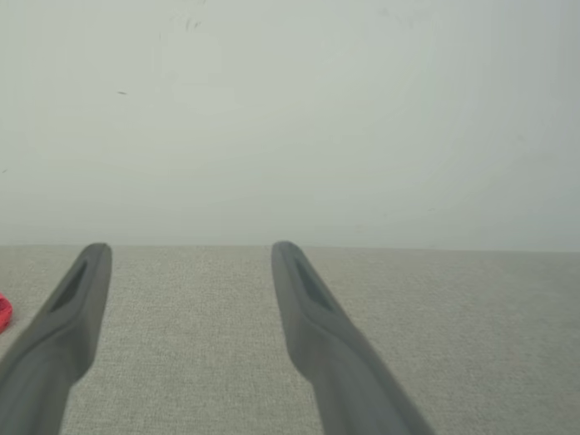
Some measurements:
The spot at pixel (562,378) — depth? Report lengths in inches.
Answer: 12.8
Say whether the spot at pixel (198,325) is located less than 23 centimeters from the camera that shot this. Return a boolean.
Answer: False
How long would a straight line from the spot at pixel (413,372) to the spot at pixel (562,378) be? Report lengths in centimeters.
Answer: 10.6
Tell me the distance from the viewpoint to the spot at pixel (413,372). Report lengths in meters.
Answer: 0.311
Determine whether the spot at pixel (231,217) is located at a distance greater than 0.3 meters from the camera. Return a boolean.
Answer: True
